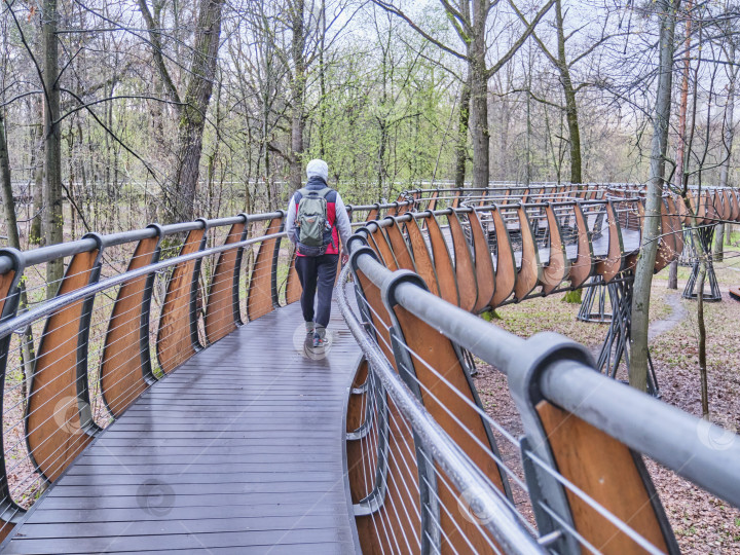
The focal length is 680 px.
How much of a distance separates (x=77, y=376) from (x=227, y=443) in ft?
3.18

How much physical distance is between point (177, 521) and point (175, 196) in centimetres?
766

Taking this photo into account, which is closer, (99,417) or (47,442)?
(47,442)

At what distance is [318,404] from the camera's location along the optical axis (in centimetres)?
484

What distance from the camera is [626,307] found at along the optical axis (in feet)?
54.5

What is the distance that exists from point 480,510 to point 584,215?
38.5 ft

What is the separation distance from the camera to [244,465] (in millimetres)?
3759

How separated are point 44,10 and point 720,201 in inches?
1068

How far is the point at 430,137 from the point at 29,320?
77.4 feet

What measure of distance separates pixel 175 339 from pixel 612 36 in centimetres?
865

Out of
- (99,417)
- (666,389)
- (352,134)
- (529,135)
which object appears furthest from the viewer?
(529,135)

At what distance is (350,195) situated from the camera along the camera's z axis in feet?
75.8

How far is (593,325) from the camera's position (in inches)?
914

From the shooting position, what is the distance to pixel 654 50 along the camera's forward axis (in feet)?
33.6

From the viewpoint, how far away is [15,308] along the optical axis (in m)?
2.96

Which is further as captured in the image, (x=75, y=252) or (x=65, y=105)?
(x=65, y=105)

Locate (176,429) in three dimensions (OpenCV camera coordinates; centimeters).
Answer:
(-121, 95, 425)

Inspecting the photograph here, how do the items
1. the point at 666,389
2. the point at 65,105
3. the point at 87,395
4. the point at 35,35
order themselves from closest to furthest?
the point at 87,395
the point at 35,35
the point at 65,105
the point at 666,389

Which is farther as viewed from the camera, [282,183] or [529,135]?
[529,135]

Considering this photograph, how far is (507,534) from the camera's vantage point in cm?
97

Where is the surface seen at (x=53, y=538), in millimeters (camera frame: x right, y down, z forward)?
(-1348, 1111, 2891)

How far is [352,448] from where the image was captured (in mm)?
4262

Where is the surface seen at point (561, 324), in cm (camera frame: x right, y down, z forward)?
(644, 157, 2272)
